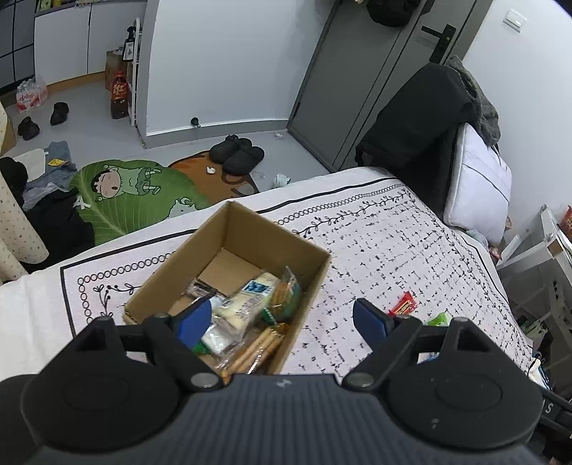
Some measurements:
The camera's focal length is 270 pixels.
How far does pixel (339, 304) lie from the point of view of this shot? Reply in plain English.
The camera is separated from pixel (339, 304) by 388 mm.

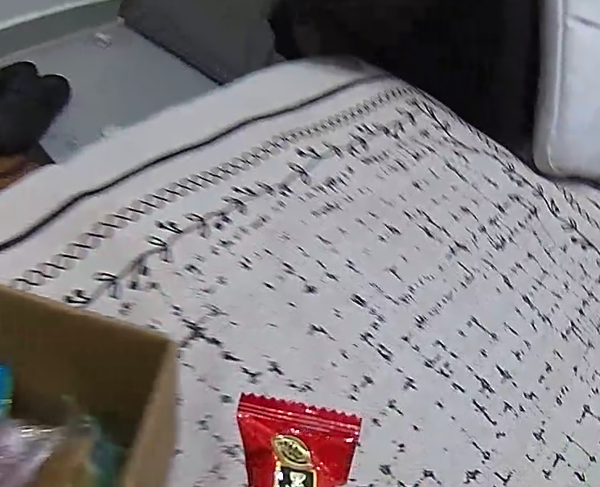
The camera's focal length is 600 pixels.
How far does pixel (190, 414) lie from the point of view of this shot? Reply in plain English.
The camera is separated from pixel (190, 414) by 299 mm.

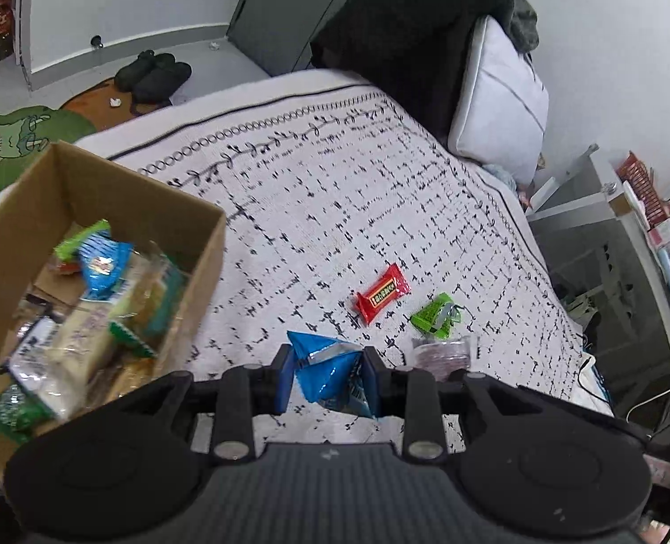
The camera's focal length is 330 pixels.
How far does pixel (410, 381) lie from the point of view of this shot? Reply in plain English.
The camera is separated from pixel (410, 381) by 94 mm.

